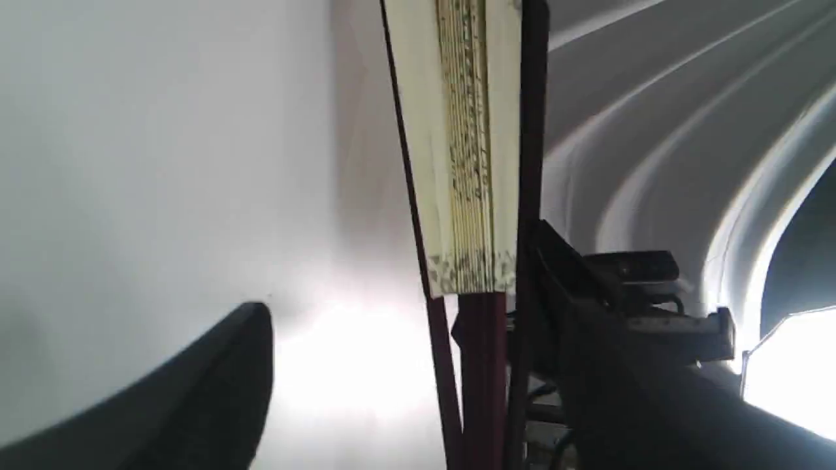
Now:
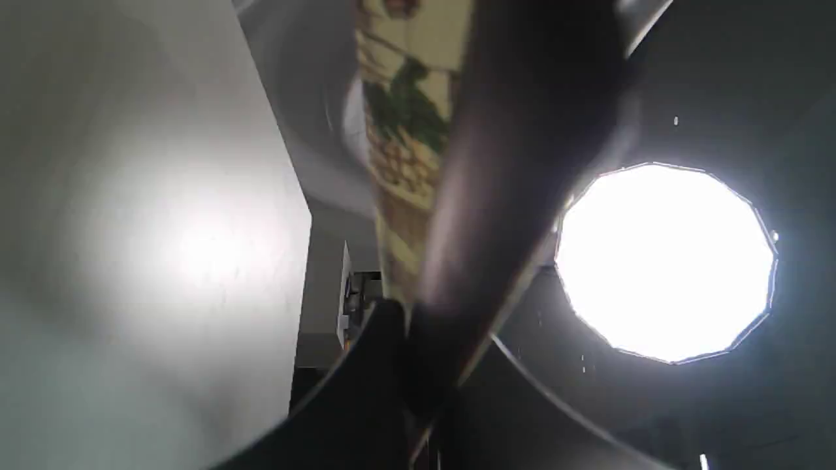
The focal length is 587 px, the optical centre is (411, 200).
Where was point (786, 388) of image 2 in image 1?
out of view
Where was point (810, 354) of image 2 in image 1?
out of view
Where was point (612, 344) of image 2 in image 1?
out of view
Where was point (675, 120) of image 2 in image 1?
out of view
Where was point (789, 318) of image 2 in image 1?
out of view
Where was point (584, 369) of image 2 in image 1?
out of view
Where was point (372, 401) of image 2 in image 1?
on the gripper
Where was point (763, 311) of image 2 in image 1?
out of view
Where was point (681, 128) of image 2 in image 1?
out of view
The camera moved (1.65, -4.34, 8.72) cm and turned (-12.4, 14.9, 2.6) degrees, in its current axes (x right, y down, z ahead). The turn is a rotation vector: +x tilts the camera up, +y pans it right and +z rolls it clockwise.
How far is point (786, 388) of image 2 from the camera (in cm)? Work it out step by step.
Same point in image 1: out of view, so can't triangulate
Depth ≈ 415.6 cm
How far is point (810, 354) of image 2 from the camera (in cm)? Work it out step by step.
Same point in image 1: out of view, so can't triangulate
Depth ≈ 389.5 cm
